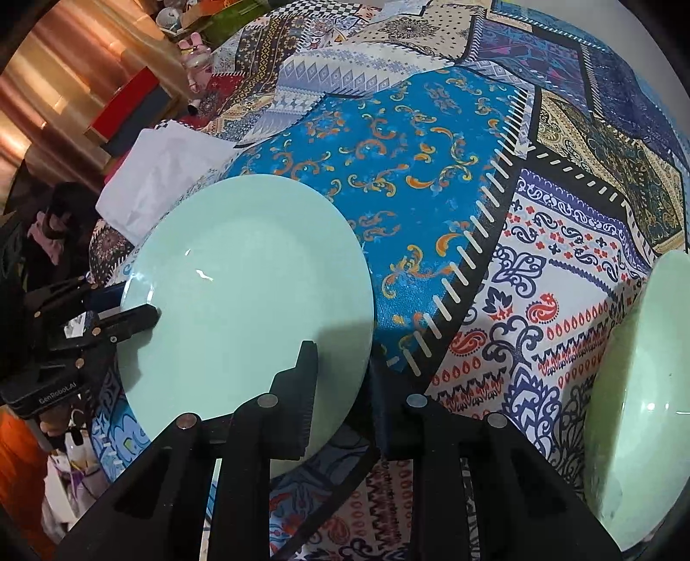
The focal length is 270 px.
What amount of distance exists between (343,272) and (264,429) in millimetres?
77

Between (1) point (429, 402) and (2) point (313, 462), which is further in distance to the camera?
(2) point (313, 462)

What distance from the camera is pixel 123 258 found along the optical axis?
396 mm

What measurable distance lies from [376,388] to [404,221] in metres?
0.088

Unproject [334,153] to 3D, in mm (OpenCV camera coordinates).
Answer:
(-2, -87, 160)

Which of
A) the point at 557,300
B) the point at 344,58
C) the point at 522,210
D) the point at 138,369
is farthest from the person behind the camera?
the point at 344,58

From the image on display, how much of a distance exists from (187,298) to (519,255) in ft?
0.640

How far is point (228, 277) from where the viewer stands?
14.9 cm

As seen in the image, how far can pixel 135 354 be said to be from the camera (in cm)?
14.3

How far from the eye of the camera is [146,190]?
438 mm

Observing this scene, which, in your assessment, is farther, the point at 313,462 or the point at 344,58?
the point at 344,58

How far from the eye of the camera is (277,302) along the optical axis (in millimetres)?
136

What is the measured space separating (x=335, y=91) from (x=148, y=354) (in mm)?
352

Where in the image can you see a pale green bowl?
[638,388]

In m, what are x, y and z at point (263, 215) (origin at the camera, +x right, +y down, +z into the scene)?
(-0.043, -0.040, 0.146)

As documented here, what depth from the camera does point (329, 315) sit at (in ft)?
0.398

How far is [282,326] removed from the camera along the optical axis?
0.132m

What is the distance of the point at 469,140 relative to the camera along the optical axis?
0.136m
